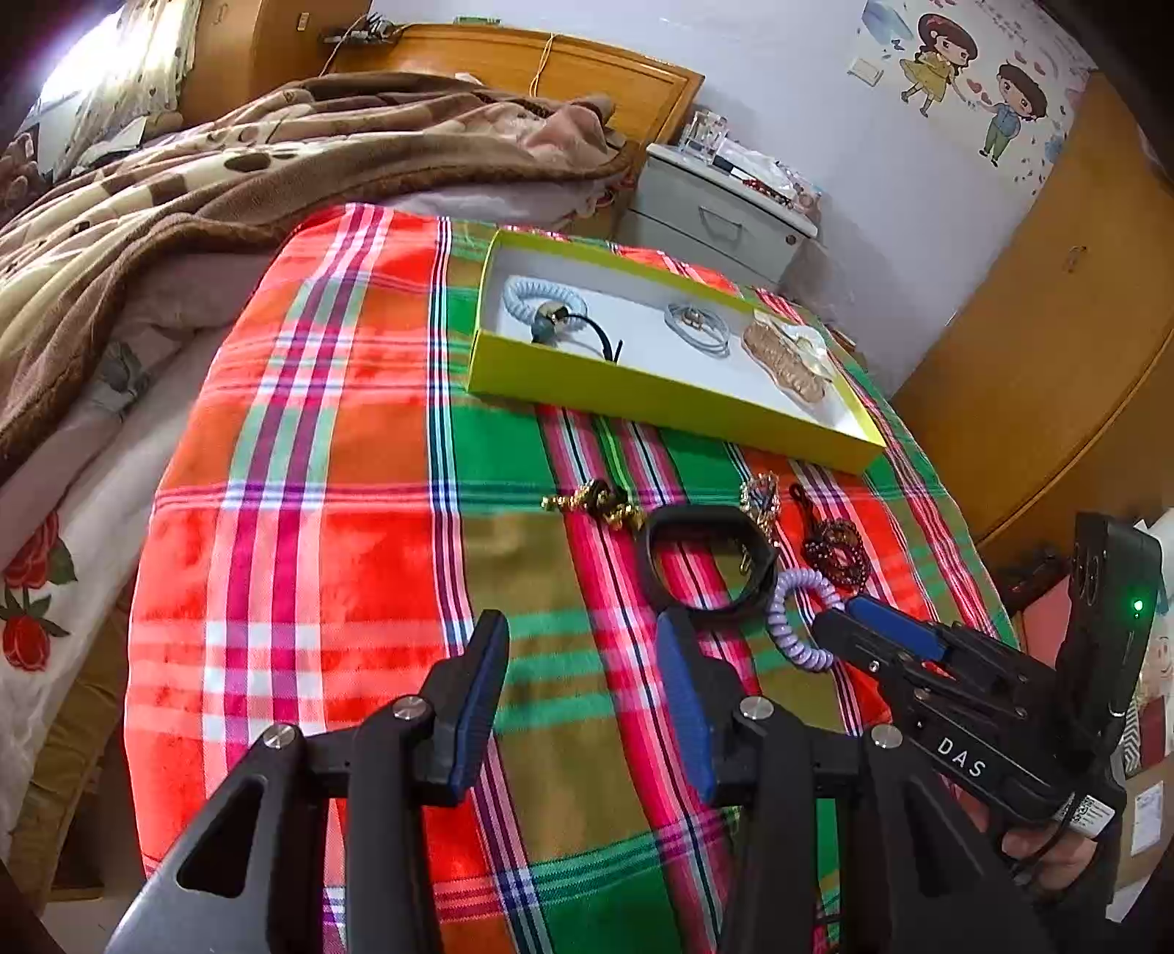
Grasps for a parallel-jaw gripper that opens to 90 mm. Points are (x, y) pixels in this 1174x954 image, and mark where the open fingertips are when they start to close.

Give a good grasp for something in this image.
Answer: [[590, 539], [615, 479]]

